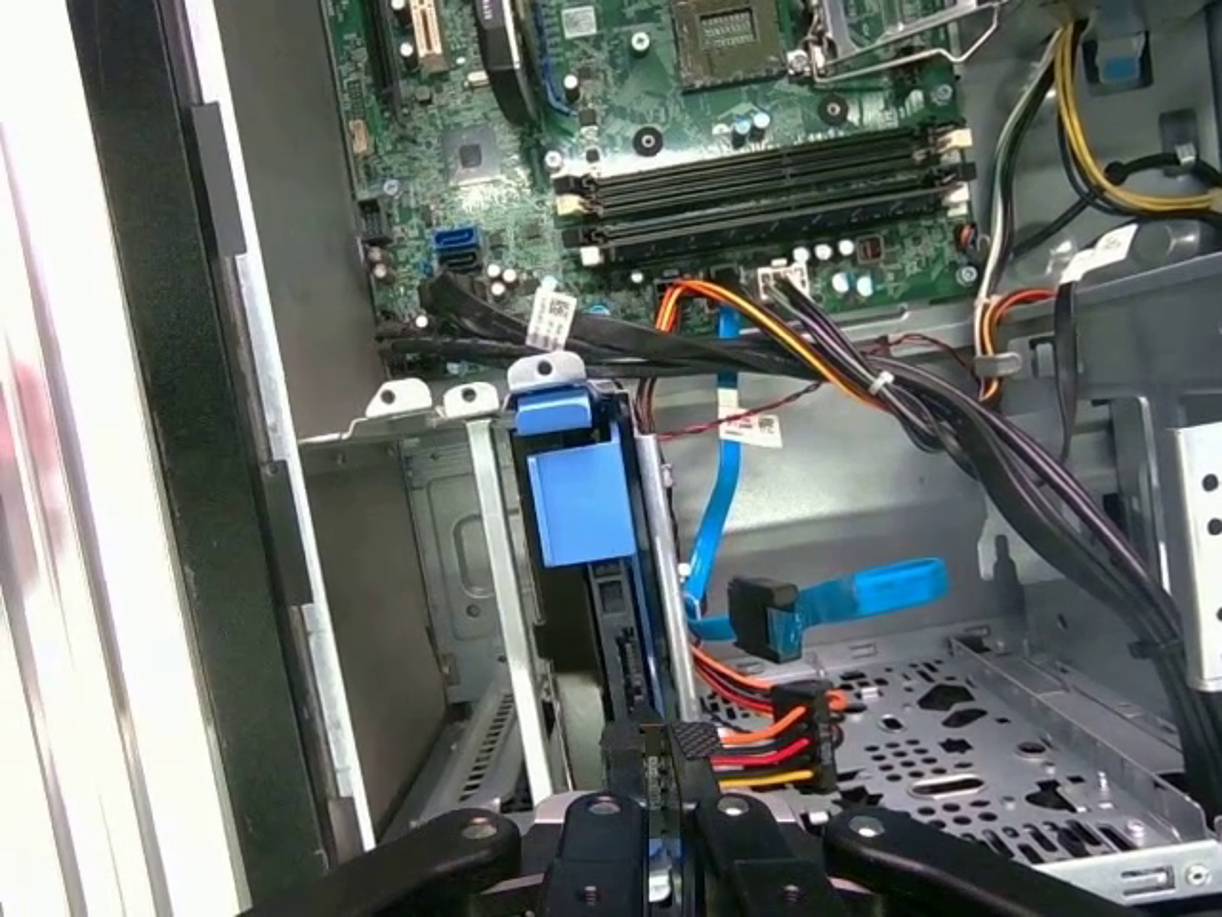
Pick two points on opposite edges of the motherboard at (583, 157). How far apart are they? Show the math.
Real span: about 24.2 cm
Endpoints: (352, 164), (967, 148)
Apparent span = sqrt((967 - 352)^2 + (164 - 148)^2) = 615 px
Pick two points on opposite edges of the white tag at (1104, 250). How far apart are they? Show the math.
Real span: about 2.2 cm
Endpoints: (1064, 271), (1132, 237)
Apparent span = sqrt((1132 - 1064)^2 + (271 - 237)^2) = 76 px
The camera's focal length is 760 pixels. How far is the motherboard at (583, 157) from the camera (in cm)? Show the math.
Distance = focal length * real span / apparent span = 760 * 24.2 / 615 = 29.9 cm
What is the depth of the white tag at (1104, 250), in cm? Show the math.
Distance = focal length * real span / apparent span = 760 * 2.2 / 76 = 22.0 cm
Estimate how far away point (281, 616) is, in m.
0.161
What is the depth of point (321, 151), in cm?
26.9
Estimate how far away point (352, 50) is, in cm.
30.2
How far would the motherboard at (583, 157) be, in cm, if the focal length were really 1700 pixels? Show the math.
Distance = focal length * real span / apparent span = 1700 * 24.2 / 615 = 66.9 cm
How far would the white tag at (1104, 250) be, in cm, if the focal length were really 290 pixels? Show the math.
Distance = focal length * real span / apparent span = 290 * 2.2 / 76 = 8.4 cm
